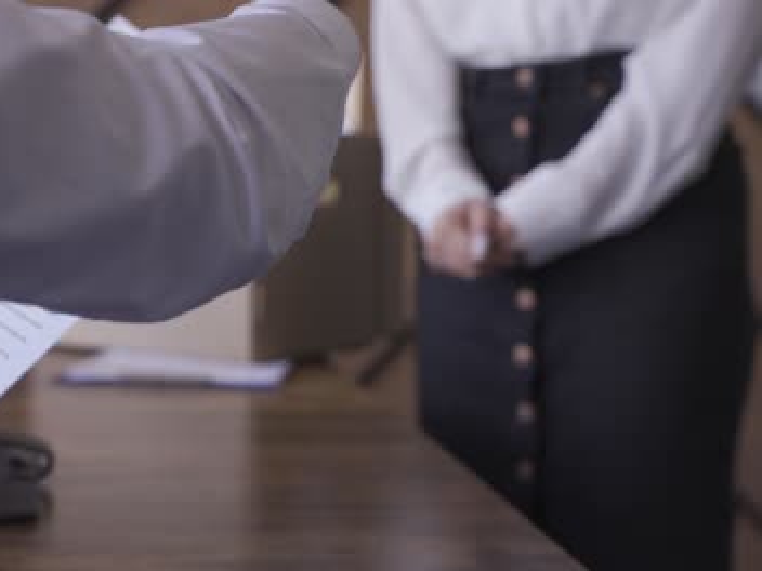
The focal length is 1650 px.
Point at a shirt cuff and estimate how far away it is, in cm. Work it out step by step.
Pixel: (544, 217)
Edges: (522, 180), (563, 251)
Size in pixels = sqrt((563 - 522)^2 + (251 - 180)^2) = 82 px
Physical size ≈ 11.3 cm
Distance from the camera = focal length * physical size / size in pixels = 1650 * 11.3 / 82 = 227.4 cm
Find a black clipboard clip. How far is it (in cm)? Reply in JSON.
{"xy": [20, 453], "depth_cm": 184.8}
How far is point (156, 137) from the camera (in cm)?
125.7
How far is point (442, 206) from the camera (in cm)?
235.4
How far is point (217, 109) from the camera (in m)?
1.285
